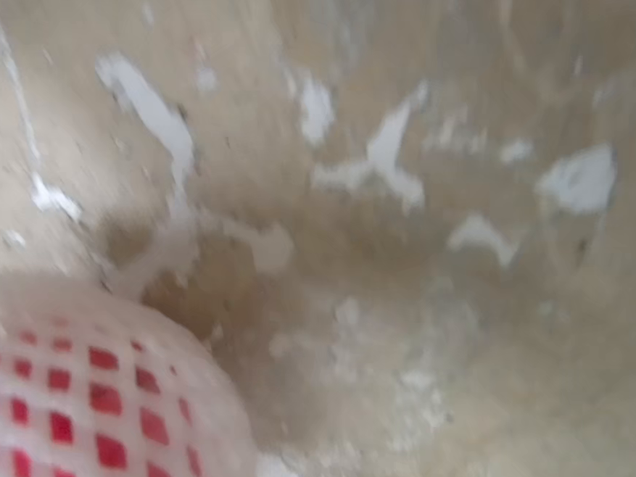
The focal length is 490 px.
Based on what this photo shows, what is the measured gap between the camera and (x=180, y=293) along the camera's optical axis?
0.468 ft

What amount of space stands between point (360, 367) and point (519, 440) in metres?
0.047

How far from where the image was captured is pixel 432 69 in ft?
0.422

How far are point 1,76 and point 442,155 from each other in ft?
0.400

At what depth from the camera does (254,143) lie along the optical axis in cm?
13.3

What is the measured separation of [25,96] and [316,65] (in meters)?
0.082

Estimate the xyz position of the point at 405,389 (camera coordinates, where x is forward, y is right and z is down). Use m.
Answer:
(0.145, 0.024, 0.041)

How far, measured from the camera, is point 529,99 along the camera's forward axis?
0.424ft

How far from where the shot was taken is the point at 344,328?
143 mm

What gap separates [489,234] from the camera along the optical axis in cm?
13.6

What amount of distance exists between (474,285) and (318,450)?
6.4 centimetres

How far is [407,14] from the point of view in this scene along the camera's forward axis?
126 millimetres

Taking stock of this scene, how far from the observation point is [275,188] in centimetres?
13.5

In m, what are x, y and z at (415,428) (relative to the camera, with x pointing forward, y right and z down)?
(0.148, 0.027, 0.053)

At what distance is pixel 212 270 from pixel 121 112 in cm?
4.8

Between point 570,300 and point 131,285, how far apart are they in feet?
0.387

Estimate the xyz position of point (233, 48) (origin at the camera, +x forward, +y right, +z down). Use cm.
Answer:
(12.9, -2.2, -4.4)

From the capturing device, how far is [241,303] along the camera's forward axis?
14.2cm
